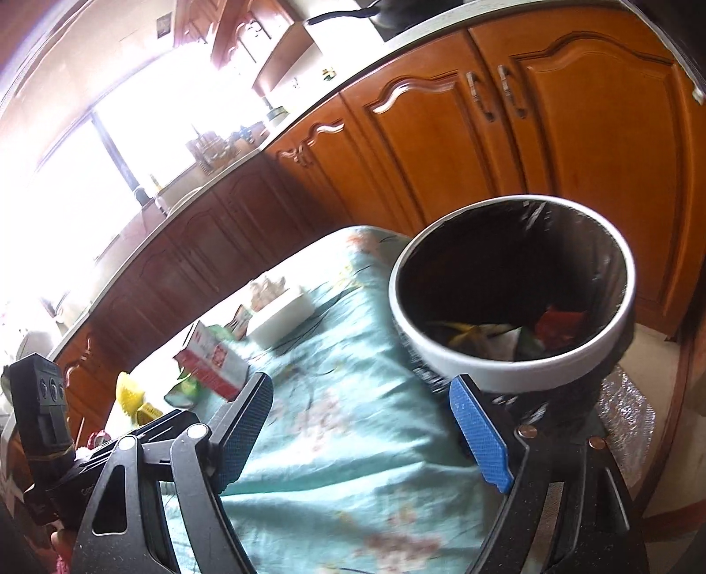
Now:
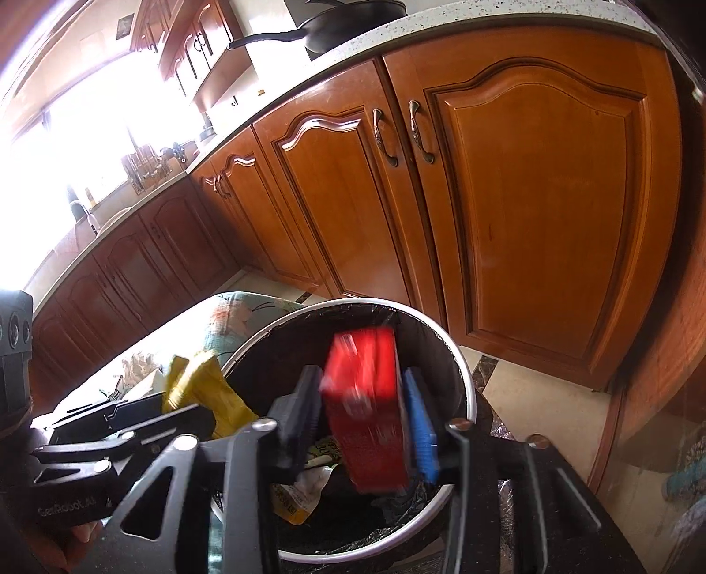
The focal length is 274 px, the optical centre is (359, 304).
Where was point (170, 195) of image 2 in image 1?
[244, 171]
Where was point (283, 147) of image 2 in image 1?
[376, 110]
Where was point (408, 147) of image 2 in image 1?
[501, 105]
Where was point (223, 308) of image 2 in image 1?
[357, 235]
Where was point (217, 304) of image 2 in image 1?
[348, 233]
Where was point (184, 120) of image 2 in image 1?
[245, 104]
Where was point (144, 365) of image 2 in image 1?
[277, 285]
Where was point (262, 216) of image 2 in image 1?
[349, 180]
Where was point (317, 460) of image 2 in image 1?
[501, 328]
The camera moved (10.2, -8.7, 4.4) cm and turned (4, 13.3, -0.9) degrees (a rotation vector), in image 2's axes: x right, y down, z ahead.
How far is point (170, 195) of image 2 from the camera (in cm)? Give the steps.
In image 1: (244, 171)
Lens distortion: too large to triangulate
Depth ≈ 115.6 cm
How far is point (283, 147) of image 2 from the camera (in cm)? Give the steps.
In image 1: (376, 110)
Lens distortion: too large to triangulate
Depth ≈ 59.9 cm
